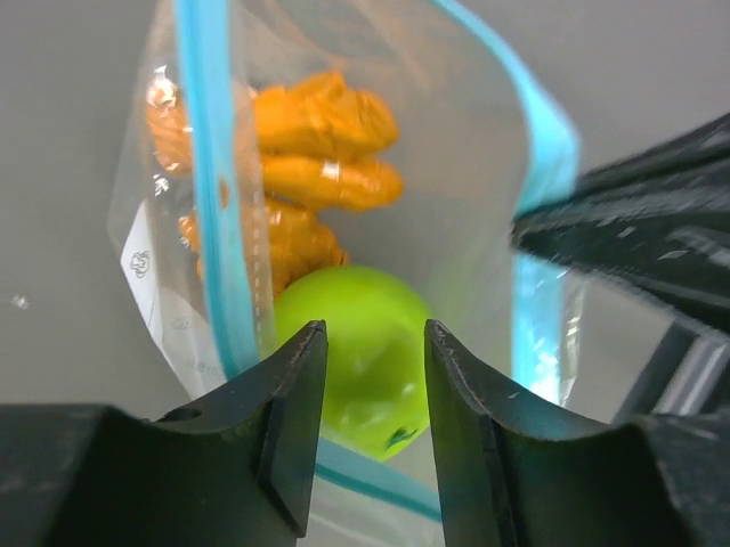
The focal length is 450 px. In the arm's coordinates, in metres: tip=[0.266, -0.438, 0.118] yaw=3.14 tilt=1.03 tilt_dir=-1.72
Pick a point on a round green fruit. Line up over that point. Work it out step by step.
Round green fruit: pixel (373, 313)
Where the gripper would land: (368, 331)
Gap right in the image ≈ 0.003 m
Gap up in the image ≈ 0.007 m
Image right, in the arm's axes = (cos(yaw), sin(yaw)) = (cos(3.14), sin(3.14)) = (-1.000, 0.002)
Image up, in the arm's axes = (-sin(yaw), cos(yaw)) = (-0.002, -1.000)
Move = gap right * image right + gap up * image up = 0.003 * (-1.000, 0.002) + 0.007 * (-0.002, -1.000) = (-0.003, -0.007) m
New position = tip + move = (0.266, -0.438) + (-0.003, -0.007) = (0.263, -0.445) m
Length of the move = sqrt((-0.003)^2 + (-0.007)^2) = 0.008 m
Lined up before moving (within 0.02 m)? 0.008 < 0.02, so yes
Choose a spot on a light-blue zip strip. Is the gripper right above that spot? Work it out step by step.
Light-blue zip strip: pixel (209, 137)
Where the gripper would land: (368, 331)
Gap right in the image ≈ -0.053 m
Gap up in the image ≈ 0.058 m
Image right, in the arm's axes = (cos(yaw), sin(yaw)) = (cos(3.14), sin(3.14)) = (-1.000, 0.002)
Image up, in the arm's axes = (-sin(yaw), cos(yaw)) = (-0.002, -1.000)
Move = gap right * image right + gap up * image up = -0.053 * (-1.000, 0.002) + 0.058 * (-0.002, -1.000) = (0.053, -0.058) m
New position = tip + move = (0.266, -0.438) + (0.053, -0.058) = (0.319, -0.496) m
Length of the move = sqrt(0.053^2 + (-0.058)^2) = 0.079 m
Lined up (within 0.02 m)? 0.079 >= 0.02, so no
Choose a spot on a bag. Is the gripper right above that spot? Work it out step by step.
Bag: pixel (485, 147)
Where the gripper would land: (368, 331)
Gap right in the image ≈ 0.093 m
Gap up in the image ≈ 0.114 m
Image right, in the arm's axes = (cos(yaw), sin(yaw)) = (cos(3.14), sin(3.14)) = (-1.000, 0.002)
Image up, in the arm's axes = (-sin(yaw), cos(yaw)) = (-0.002, -1.000)
Move = gap right * image right + gap up * image up = 0.093 * (-1.000, 0.002) + 0.114 * (-0.002, -1.000) = (-0.093, -0.114) m
New position = tip + move = (0.266, -0.438) + (-0.093, -0.114) = (0.173, -0.552) m
Length of the move = sqrt((-0.093)^2 + (-0.114)^2) = 0.147 m
Lined up (within 0.02 m)? 0.147 >= 0.02, so no
